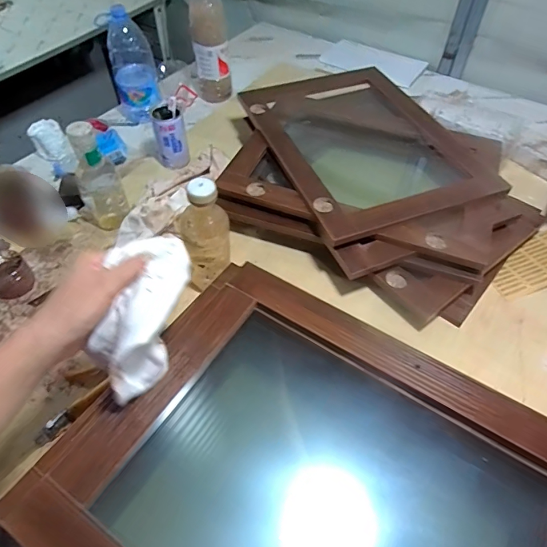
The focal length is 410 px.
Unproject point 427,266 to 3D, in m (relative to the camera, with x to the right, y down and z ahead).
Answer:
(0.250, -0.012, 0.666)

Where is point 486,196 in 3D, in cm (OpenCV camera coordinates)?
(36.6, -13.2, 70.6)

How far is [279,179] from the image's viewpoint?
80.1cm

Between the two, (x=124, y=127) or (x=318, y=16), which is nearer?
(x=124, y=127)

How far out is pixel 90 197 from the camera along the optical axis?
2.385ft

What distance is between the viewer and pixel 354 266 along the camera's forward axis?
648mm

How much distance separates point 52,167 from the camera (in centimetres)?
90.2

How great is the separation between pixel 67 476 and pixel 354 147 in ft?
2.54

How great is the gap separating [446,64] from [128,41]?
87.4cm

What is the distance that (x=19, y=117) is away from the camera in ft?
5.39

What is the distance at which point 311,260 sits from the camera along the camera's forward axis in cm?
74.6

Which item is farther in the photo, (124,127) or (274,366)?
(124,127)

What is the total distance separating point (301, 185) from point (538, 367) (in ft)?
1.53

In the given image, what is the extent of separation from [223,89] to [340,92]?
0.34 metres

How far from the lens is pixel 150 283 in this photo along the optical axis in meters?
0.37

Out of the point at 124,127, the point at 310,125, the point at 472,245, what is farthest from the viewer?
the point at 124,127

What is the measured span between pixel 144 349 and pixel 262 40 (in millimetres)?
1274

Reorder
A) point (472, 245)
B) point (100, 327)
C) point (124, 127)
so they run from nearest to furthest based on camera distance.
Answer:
point (100, 327) → point (472, 245) → point (124, 127)

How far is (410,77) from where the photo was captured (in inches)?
46.43

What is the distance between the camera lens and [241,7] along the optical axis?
4.767ft

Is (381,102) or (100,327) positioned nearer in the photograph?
(100,327)

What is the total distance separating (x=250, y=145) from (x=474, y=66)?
783 millimetres

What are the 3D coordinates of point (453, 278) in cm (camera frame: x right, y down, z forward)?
(28.7, 0.8, 65.8)
